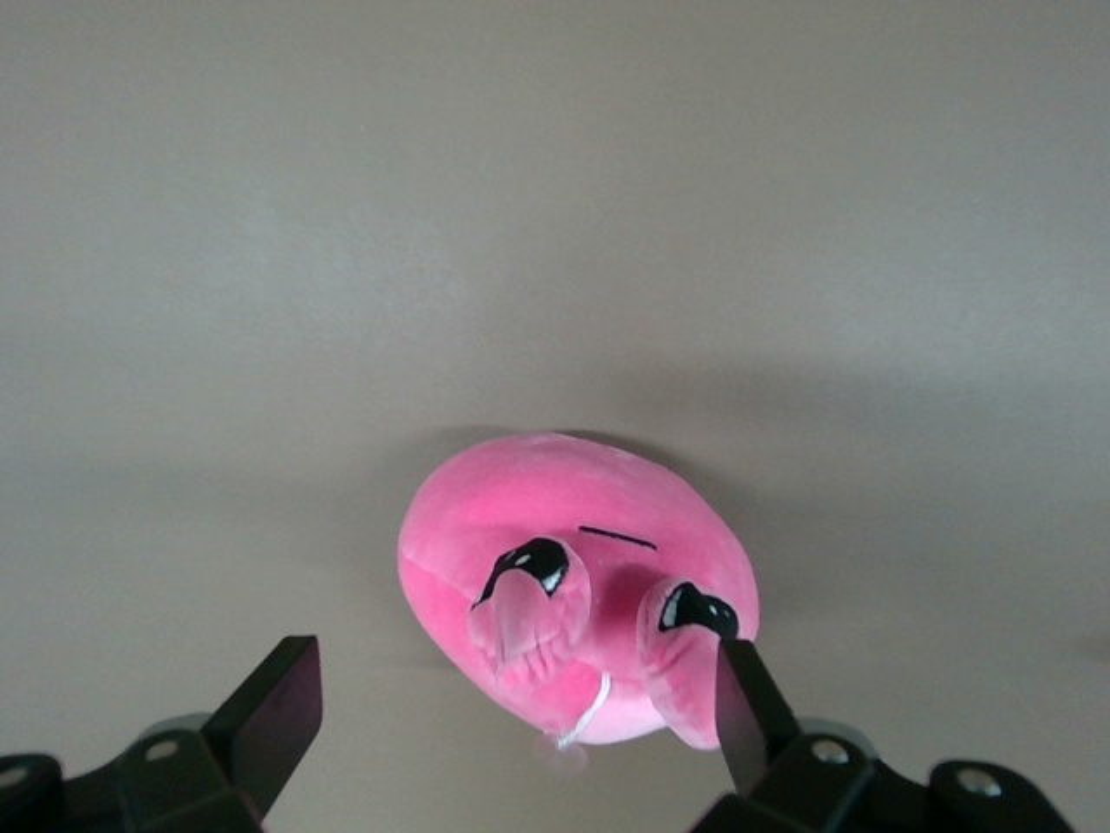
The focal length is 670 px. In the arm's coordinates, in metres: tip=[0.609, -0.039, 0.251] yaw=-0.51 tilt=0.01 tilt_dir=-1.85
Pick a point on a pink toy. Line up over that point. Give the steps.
Pink toy: pixel (573, 573)
Going straight down, the gripper lands at: (531, 571)
Gap right in the picture ≈ 0.016 m
Gap up in the picture ≈ -0.004 m
Picture right, in the arm's axes = (cos(yaw), sin(yaw)) = (cos(-0.51), sin(-0.51)) = (0.873, -0.488)
Picture up, in the arm's axes = (-sin(yaw), cos(yaw)) = (0.488, 0.873)
Move = gap right × picture right + gap up × picture up = 0.016 × (0.873, -0.488) + (-0.004) × (0.488, 0.873) = (0.012, -0.011) m
Target = tip + move = (0.609, -0.039) + (0.012, -0.011) = (0.621, -0.050) m
Length of the move = √(0.012² + (-0.011)²) = 0.016 m
Lined up before moving (within 0.02 m)? 0.016 < 0.02, so yes
